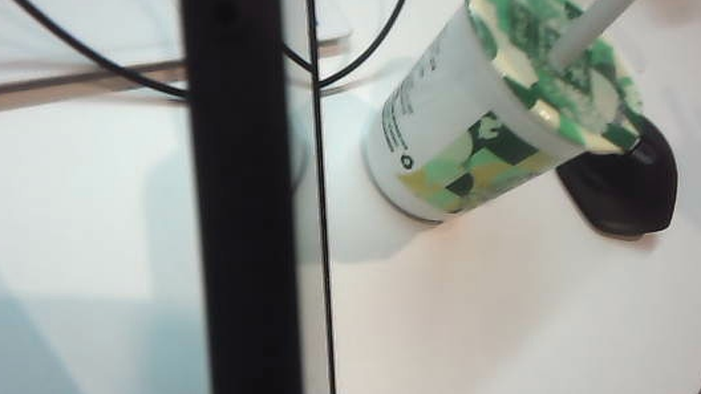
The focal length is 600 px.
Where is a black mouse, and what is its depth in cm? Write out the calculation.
Location: (627, 191)
Endpoints: (582, 213), (674, 163)
Size in pixels = sqrt((674 - 582)^2 + (213 - 163)^2) = 105 px
Real size: about 6.4 cm
Depth = focal length * real size / size in pixels = 600 * 6.4 / 105 = 36.6 cm
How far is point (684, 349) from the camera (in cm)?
36.0
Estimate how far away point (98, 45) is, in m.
0.223
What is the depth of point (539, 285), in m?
0.312
